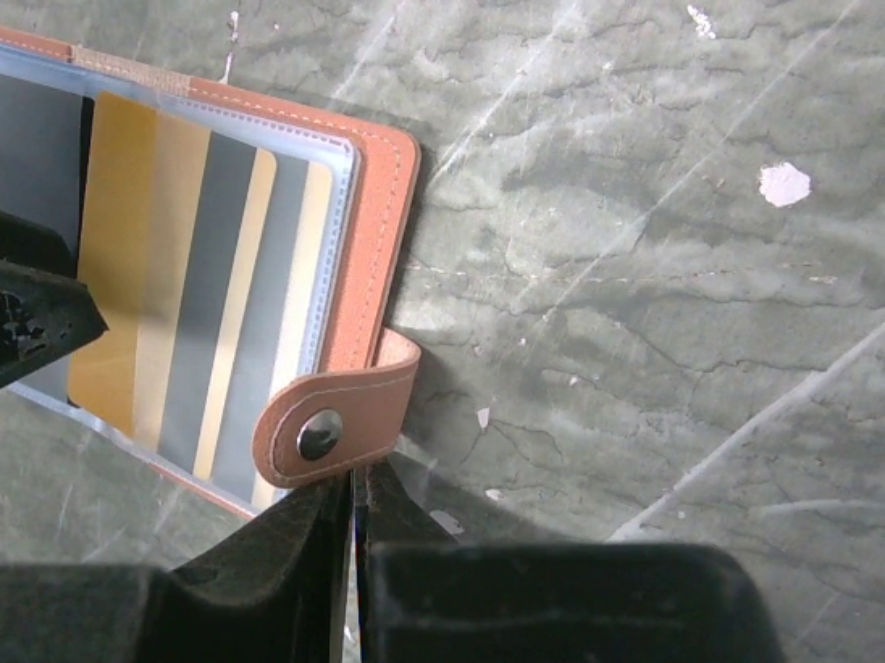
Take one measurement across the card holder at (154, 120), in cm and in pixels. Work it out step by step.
Physical size ~ 9.7 cm
Edge pixels: (107, 433), (199, 80)
Apparent size = sqrt((199 - 107)**2 + (433 - 80)**2) = 365 px
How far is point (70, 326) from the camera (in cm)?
13.7
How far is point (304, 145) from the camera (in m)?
0.132
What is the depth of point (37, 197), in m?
0.170
